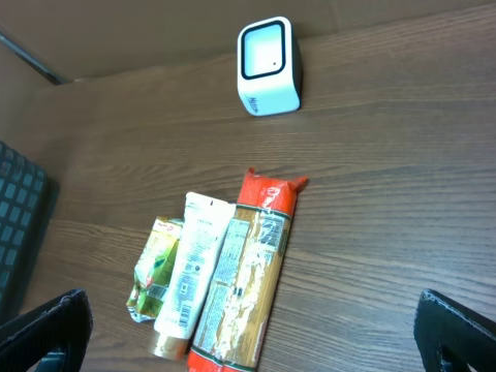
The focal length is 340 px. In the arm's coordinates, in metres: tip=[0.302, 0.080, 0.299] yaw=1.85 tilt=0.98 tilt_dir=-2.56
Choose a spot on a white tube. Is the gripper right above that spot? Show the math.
White tube: at (209, 212)
Spot straight below the gripper: (370, 346)
Error right in the picture ≈ -0.188 m
Error up in the picture ≈ 0.169 m
Picture right, in the arm's axes = (cos(yaw), sin(yaw)) = (cos(1.85), sin(1.85)) = (-0.276, 0.961)
Picture up, in the arm's axes = (-sin(yaw), cos(yaw)) = (-0.961, -0.276)
Move = error right * picture right + error up * picture up = -0.188 * (-0.276, 0.961) + 0.169 * (-0.961, -0.276) = (-0.111, -0.227) m
New position = tip + move = (0.302, 0.080) + (-0.111, -0.227) = (0.191, -0.147) m
Distance to move = sqrt((-0.111)^2 + (-0.227)^2) = 0.253 m
Lined up (within 0.02 m)? 0.253 >= 0.02, so no
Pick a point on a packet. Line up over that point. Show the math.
Packet: at (154, 267)
Spot straight below the gripper: (370, 346)
Error right in the picture ≈ -0.258 m
Error up in the picture ≈ 0.095 m
Picture right, in the arm's axes = (cos(yaw), sin(yaw)) = (cos(1.85), sin(1.85)) = (-0.276, 0.961)
Picture up, in the arm's axes = (-sin(yaw), cos(yaw)) = (-0.961, -0.276)
Move = error right * picture right + error up * picture up = -0.258 * (-0.276, 0.961) + 0.095 * (-0.961, -0.276) = (-0.020, -0.274) m
New position = tip + move = (0.302, 0.080) + (-0.020, -0.274) = (0.282, -0.194) m
Distance to move = sqrt((-0.020)^2 + (-0.274)^2) = 0.275 m
Lined up to begin with (within 0.02 m)? 0.275 >= 0.02, so no
